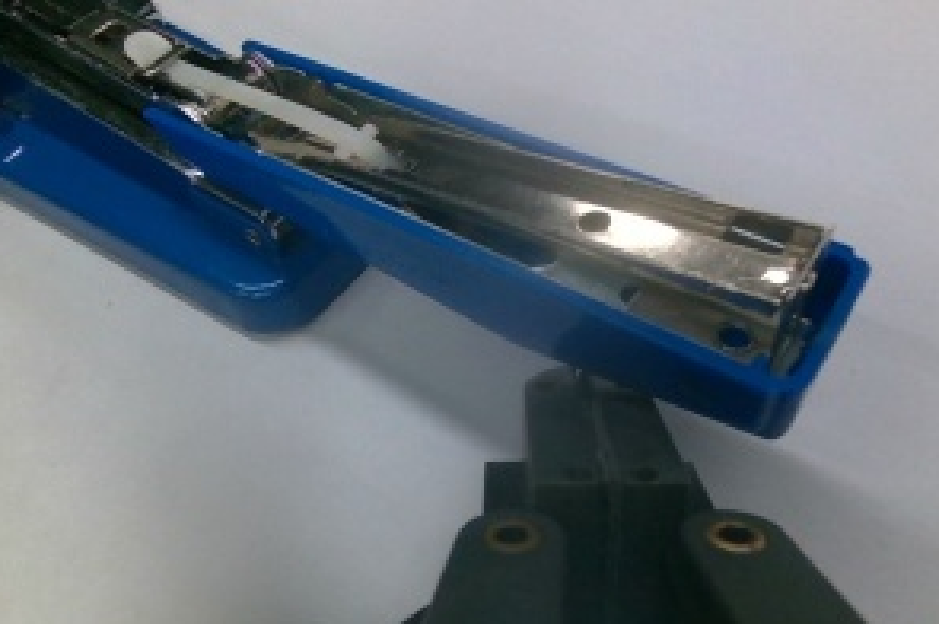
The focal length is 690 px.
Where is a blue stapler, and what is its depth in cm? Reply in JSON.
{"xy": [249, 170], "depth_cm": 11.2}
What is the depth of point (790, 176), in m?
0.15
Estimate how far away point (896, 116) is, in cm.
15.7
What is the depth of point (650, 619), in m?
0.07
